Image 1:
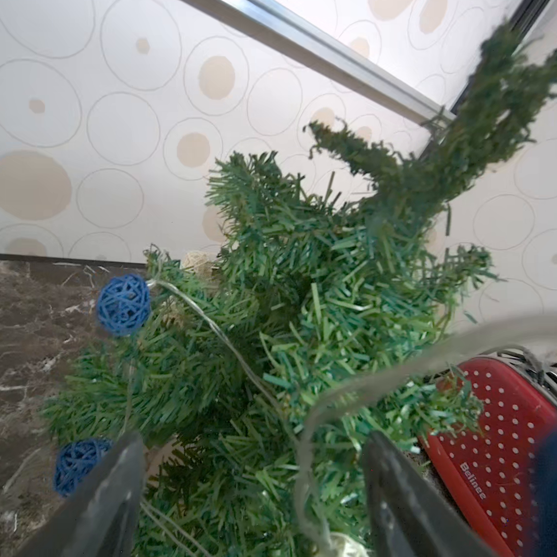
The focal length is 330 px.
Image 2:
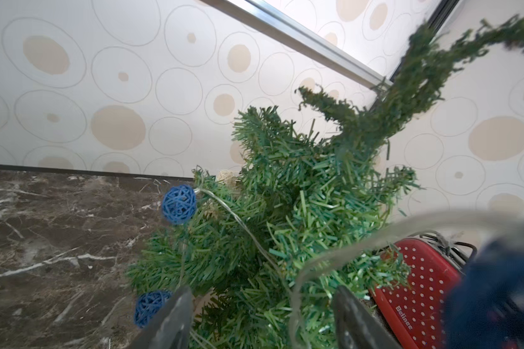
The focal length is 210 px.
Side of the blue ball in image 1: left.
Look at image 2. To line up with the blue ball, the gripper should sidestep left.
